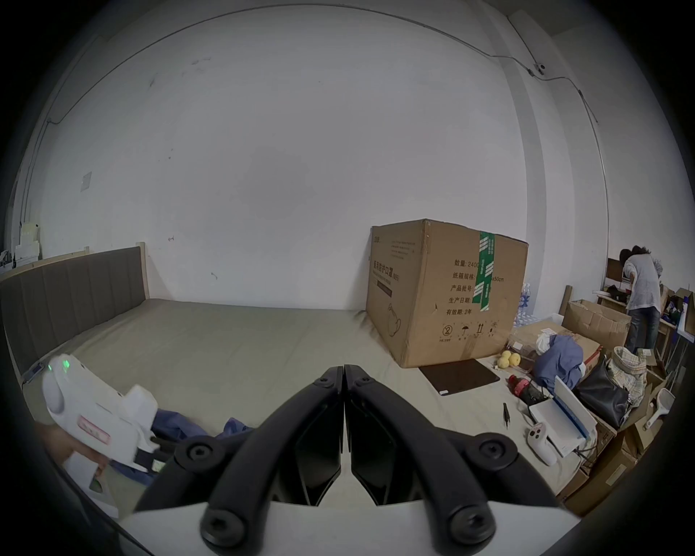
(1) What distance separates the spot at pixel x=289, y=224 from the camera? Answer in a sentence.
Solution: The camera is 42.6 inches from the spot at pixel x=289, y=224.
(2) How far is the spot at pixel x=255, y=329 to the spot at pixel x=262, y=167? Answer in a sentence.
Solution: The distance is about 34.2 inches.
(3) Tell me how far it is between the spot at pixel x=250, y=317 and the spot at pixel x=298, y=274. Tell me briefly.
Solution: Roughly 14.1 inches in a straight line.
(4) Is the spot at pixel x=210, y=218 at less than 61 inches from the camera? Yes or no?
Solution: Yes.
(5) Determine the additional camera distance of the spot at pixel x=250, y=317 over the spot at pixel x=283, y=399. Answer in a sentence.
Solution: My estimate is 19.7 inches.
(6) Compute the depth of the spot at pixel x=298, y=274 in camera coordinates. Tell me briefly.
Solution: Looks like 45.0 inches.
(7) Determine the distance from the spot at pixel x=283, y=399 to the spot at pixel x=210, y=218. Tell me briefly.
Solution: Looks like 42.1 inches.
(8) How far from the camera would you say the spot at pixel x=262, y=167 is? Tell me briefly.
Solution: 39.0 inches or so.
